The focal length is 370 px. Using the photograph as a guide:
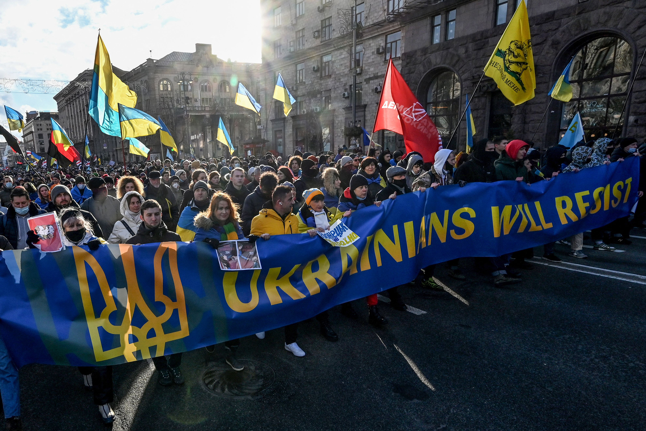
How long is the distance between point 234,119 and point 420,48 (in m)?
37.9

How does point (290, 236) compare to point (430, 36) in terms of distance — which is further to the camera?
point (430, 36)

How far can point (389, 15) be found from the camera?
23.7 metres

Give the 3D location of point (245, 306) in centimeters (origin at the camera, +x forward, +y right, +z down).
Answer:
(348, -72, 85)

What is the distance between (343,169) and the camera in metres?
6.65

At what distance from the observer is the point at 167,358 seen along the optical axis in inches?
137

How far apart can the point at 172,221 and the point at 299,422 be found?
204 inches

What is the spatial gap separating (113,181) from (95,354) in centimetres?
548

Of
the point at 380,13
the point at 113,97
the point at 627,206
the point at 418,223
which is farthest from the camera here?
the point at 380,13

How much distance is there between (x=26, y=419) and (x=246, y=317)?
1.88 meters

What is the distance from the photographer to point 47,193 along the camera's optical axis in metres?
6.80

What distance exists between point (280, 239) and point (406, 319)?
1.95 metres

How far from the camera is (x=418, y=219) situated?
4691 millimetres

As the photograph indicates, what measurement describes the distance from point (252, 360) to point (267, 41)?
43136 mm

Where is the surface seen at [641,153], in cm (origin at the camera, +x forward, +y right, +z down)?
(771, 658, -129)

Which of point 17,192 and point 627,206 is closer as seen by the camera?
point 17,192

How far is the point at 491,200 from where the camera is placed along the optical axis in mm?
5273

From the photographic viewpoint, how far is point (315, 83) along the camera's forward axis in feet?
112

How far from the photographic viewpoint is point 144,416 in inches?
118

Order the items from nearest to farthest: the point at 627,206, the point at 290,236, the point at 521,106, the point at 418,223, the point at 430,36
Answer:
the point at 290,236, the point at 418,223, the point at 627,206, the point at 521,106, the point at 430,36

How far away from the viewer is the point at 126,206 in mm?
4562

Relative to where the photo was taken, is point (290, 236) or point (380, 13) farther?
point (380, 13)

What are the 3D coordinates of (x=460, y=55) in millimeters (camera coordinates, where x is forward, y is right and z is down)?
(18562, 6844, -7943)
